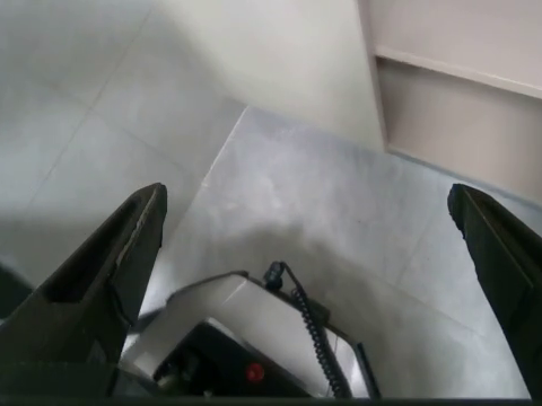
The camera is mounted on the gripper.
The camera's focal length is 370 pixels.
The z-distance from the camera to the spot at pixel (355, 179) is 84.7 centimeters.
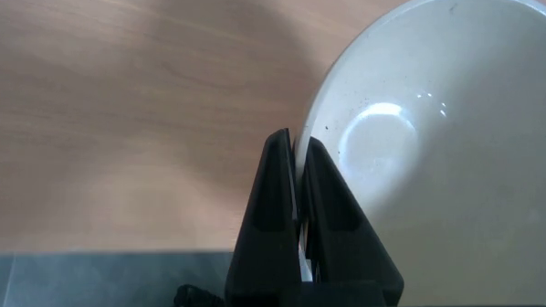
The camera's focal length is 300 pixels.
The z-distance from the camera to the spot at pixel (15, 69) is 13.2 centimeters.
